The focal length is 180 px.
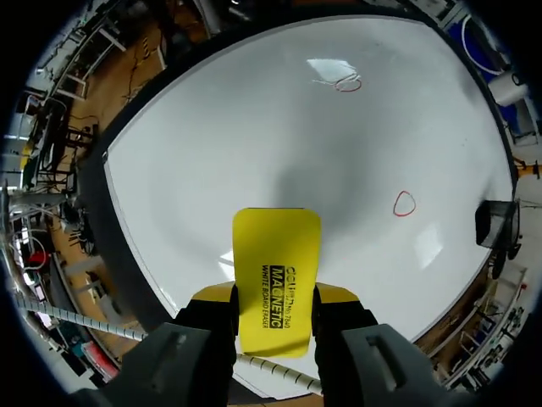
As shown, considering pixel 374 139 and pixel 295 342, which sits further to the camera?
pixel 374 139

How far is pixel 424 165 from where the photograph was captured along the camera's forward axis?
17.1 cm

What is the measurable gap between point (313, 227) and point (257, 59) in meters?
0.23

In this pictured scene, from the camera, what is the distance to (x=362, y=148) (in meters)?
0.18

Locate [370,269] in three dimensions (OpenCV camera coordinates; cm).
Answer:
(11.3, 7.3, 18.3)

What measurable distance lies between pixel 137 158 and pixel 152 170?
1.66 inches

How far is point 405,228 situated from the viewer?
17.7 centimetres

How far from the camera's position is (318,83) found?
0.577 ft

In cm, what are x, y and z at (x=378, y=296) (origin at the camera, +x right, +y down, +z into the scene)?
(13.3, 11.5, 18.3)

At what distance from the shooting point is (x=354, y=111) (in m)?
0.17

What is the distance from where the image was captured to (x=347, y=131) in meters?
0.18

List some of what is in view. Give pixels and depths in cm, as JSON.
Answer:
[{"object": "eraser", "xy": [277, 281], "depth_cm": 9.1}]

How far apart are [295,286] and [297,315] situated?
0.02 meters

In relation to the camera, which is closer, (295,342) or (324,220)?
(295,342)

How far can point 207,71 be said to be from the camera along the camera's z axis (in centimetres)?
18.4

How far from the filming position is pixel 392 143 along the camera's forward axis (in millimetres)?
174

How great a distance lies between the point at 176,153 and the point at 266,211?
17.0 centimetres

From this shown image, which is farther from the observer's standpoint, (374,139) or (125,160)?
(125,160)
